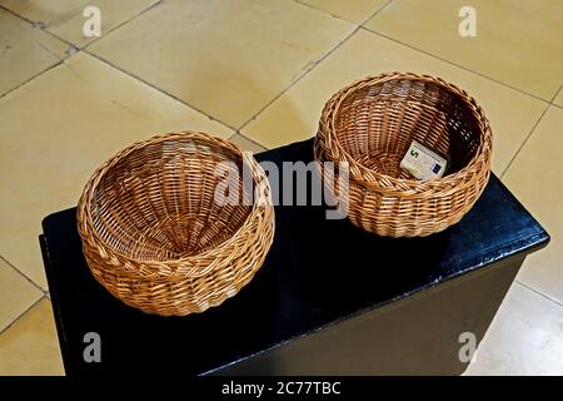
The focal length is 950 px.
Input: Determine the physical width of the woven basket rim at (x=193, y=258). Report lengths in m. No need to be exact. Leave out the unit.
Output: 0.2
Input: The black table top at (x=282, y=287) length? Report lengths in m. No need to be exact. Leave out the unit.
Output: 0.6
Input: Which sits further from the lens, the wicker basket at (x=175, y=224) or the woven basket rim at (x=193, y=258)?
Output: wicker basket
